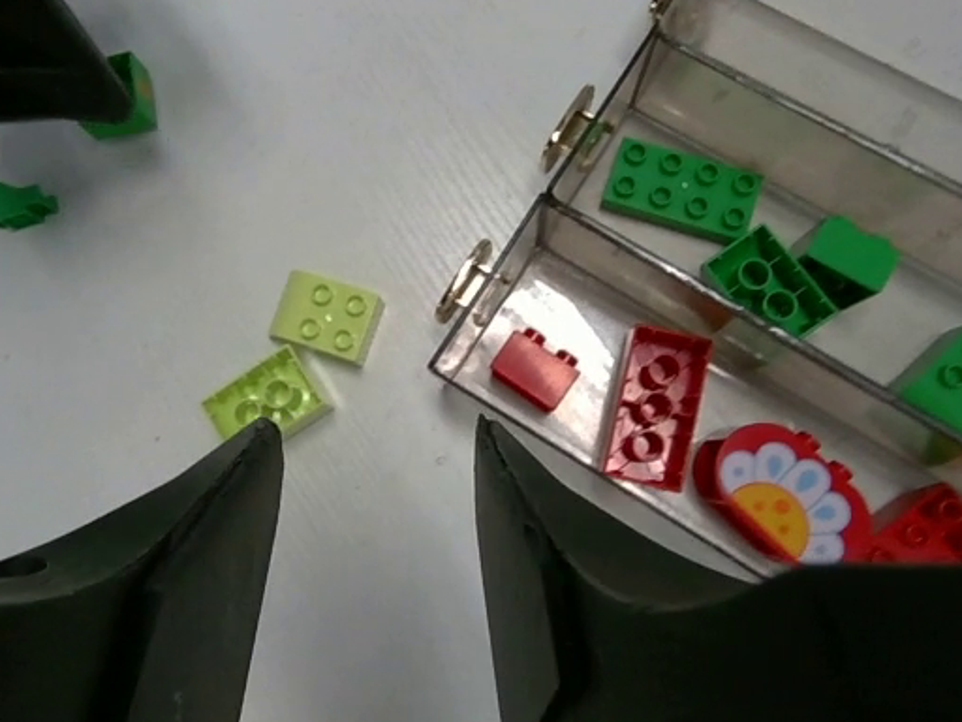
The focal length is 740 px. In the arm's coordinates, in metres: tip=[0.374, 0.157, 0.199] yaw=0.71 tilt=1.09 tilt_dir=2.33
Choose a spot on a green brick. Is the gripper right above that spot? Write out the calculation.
Green brick: at (684, 192)
Spot straight below the gripper: (434, 476)
Error right in the picture ≈ 0.111 m
Error up in the picture ≈ 0.122 m
Picture right, in the arm's axes = (cos(yaw), sin(yaw)) = (cos(0.71), sin(0.71)) = (0.758, 0.652)
Picture up, in the arm's axes = (-sin(yaw), cos(yaw)) = (-0.652, 0.758)
Move = error right × picture right + error up × picture up = 0.111 × (0.758, 0.652) + 0.122 × (-0.652, 0.758) = (0.005, 0.165) m
Goal = tip + move = (0.374, 0.157) + (0.005, 0.165) = (0.379, 0.322) m
Length of the move = √(0.005² + 0.165²) = 0.165 m
Lined up (within 0.02 m)? 0.165 ≥ 0.02, so no
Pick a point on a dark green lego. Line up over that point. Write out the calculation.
Dark green lego: at (756, 269)
Spot straight below the gripper: (434, 476)
Error right in the picture ≈ 0.138 m
Error up in the picture ≈ 0.085 m
Picture right, in the arm's axes = (cos(yaw), sin(yaw)) = (cos(0.71), sin(0.71)) = (0.758, 0.652)
Picture up, in the arm's axes = (-sin(yaw), cos(yaw)) = (-0.652, 0.758)
Move = error right × picture right + error up × picture up = 0.138 × (0.758, 0.652) + 0.085 × (-0.652, 0.758) = (0.049, 0.154) m
Goal = tip + move = (0.374, 0.157) + (0.049, 0.154) = (0.423, 0.311) m
Length of the move = √(0.049² + 0.154²) = 0.162 m
Already lined up (within 0.02 m)? 0.162 ≥ 0.02, so no
